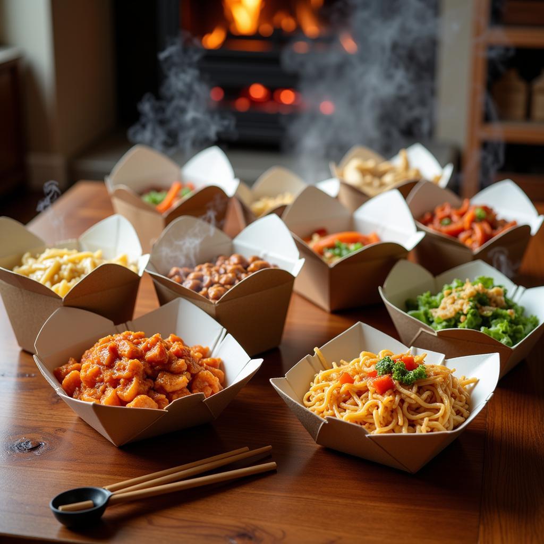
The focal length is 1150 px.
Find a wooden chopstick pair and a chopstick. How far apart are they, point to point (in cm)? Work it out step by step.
Wooden chopstick pair: pixel (176, 475), depth ≈ 89.3 cm
Chopstick: pixel (170, 475), depth ≈ 89.3 cm
Offset in the image plane ≈ 0.5 cm
Depth offset = 89.3 - 89.3 = 0.0 cm
Total distance = √(offset in the image plane² + depth offset²) = √(0.5² + 0.0²) = 0.5 cm
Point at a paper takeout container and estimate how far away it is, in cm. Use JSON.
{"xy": [163, 321], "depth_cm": 106.1}
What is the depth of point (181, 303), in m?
1.06
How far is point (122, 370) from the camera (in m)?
0.95
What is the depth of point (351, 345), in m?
1.02
